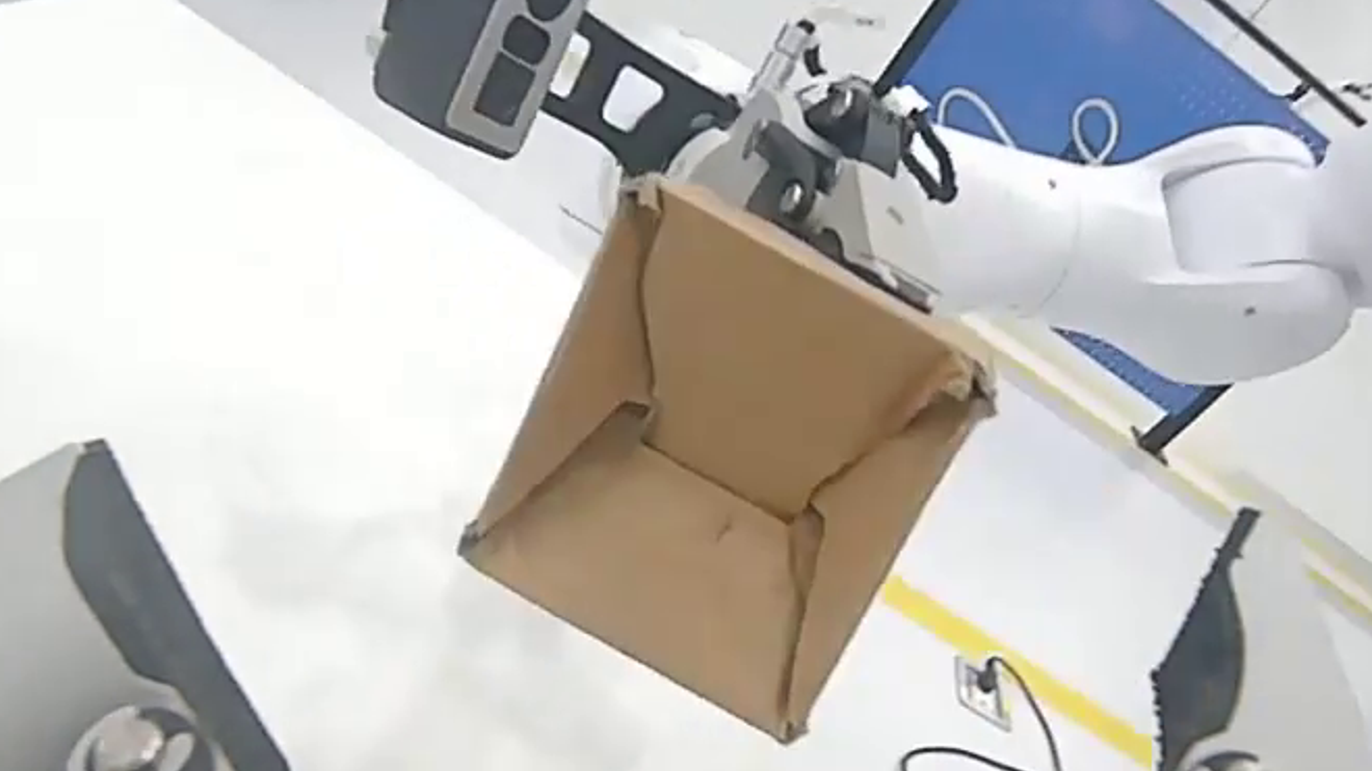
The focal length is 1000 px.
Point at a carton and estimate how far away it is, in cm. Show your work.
Location: (730, 479)
Edges: (615, 650), (832, 260)
Span in pixels = sqrt((832 - 615)^2 + (650 - 260)^2) = 446 px
True span: about 8.9 cm
Distance from the camera = focal length * true span / span in pixels = 1000 * 8.9 / 446 = 20.0 cm
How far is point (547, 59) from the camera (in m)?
0.270
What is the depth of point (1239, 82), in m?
2.760
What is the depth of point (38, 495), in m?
0.091
